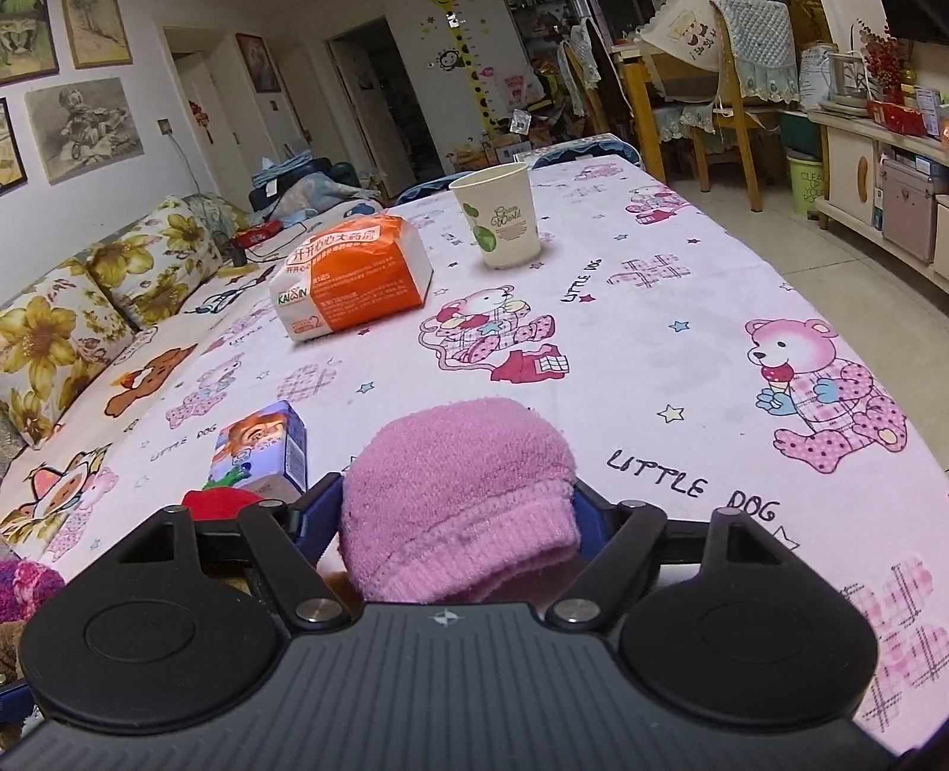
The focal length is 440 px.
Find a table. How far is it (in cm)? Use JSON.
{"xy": [681, 332], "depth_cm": 20.0}
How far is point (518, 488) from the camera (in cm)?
10.5
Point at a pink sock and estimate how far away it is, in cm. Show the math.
Position in the image: (456, 474)
Edges: (341, 509), (573, 492)
Size in the image = sqrt((573 - 341)**2 + (509 - 492)**2) = 233 px
Actual size ~ 6.0 cm
Depth = focal length * actual size / size in the image = 440 * 6.0 / 233 = 11.3 cm
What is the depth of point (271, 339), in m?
0.388
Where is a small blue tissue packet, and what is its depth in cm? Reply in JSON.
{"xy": [261, 445], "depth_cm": 19.8}
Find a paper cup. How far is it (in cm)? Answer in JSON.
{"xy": [501, 217], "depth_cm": 31.8}
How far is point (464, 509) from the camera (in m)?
0.101
